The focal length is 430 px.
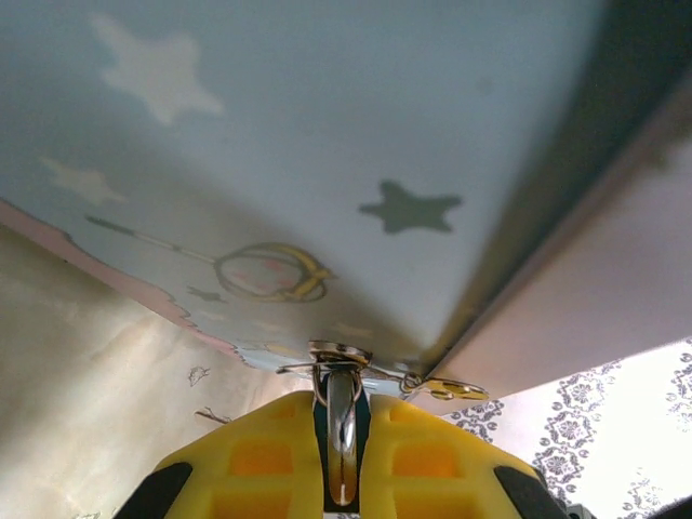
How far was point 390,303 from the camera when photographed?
6.1 centimetres

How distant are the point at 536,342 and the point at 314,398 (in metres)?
0.044

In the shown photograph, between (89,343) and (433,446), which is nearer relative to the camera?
(433,446)

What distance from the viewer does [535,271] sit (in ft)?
0.157

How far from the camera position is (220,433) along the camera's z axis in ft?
0.237

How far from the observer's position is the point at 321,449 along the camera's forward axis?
7.0cm

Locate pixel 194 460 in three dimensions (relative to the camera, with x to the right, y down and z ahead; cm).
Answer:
(-2.2, 3.0, 6.4)

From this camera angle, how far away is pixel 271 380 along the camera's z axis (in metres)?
0.239

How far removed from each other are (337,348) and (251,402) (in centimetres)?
14.7

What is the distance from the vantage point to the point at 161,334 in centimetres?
11.8

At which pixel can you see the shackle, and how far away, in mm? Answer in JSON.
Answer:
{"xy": [340, 356], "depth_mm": 84}

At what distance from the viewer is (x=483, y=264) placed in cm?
4.9

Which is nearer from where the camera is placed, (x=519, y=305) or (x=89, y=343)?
(x=519, y=305)

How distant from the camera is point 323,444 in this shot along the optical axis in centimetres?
7.1

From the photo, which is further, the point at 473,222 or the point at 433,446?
the point at 433,446

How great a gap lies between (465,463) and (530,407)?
63.7 centimetres

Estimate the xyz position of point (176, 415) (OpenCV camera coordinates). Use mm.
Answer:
(-53, 50, 138)

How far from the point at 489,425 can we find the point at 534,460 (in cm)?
7.3
